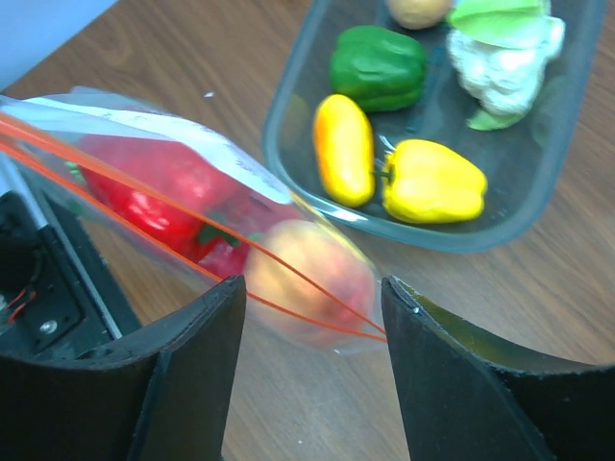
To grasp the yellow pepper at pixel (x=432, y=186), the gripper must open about 9.3 cm.
